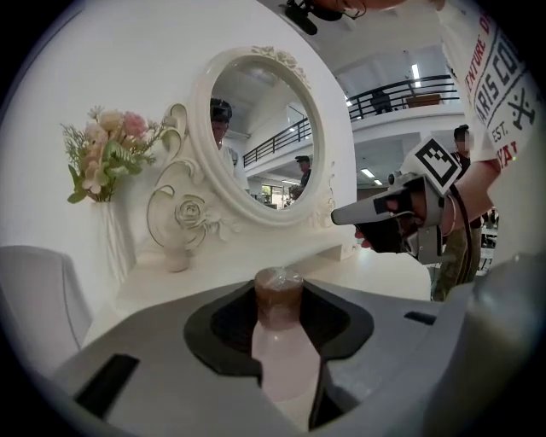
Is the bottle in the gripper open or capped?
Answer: Capped
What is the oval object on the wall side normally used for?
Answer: Looking at your reflection
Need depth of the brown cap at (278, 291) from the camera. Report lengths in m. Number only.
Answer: 0.074
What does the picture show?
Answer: A gripper holds a pink bottle with a brownish cap in front of a white vanity with an ornate mirror and a vase of flowers, while a person's arm holds another device at the right.
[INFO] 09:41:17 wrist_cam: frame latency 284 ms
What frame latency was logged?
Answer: The logged frame latency was 284 ms.
